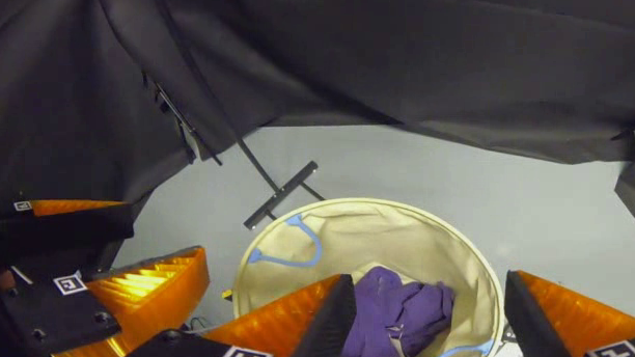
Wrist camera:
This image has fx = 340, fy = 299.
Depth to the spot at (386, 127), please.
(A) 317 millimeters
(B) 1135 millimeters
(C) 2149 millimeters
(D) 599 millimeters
B
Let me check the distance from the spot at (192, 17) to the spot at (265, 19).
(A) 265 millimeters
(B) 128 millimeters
A
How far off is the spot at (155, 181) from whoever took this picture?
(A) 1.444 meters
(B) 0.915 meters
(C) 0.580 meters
A
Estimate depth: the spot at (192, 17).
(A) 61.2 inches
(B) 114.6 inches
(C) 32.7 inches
C
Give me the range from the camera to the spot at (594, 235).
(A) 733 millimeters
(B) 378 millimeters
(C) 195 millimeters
A
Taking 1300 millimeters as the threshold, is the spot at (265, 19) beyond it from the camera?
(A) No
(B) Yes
A
